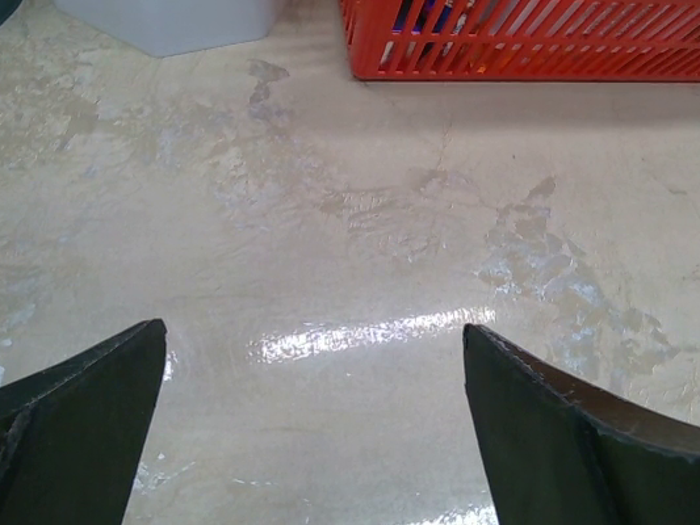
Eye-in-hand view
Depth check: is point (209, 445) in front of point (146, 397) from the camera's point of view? no
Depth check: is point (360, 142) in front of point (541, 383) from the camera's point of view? no
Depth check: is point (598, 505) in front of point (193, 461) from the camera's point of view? yes
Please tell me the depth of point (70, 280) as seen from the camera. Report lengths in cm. Its depth is about 32.5 cm.
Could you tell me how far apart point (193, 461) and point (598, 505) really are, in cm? Somewhere around 28.3 cm.
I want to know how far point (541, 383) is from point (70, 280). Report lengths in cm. About 31.5 cm apart.
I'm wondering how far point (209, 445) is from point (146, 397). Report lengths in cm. That's roughly 20.2 cm.
